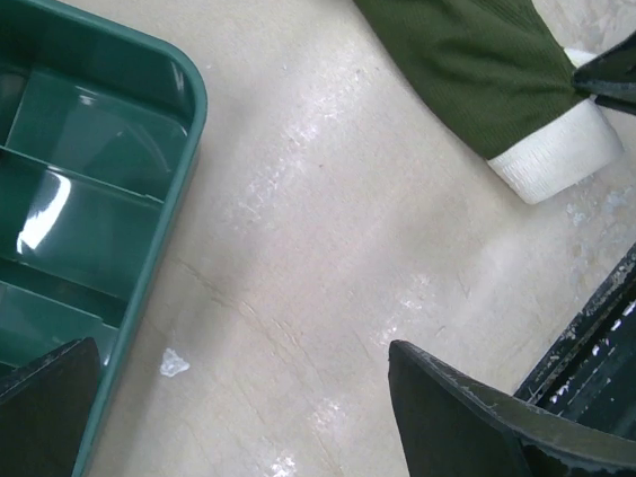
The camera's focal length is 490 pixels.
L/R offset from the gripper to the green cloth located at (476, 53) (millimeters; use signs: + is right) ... 125
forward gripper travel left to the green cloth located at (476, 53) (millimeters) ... 191
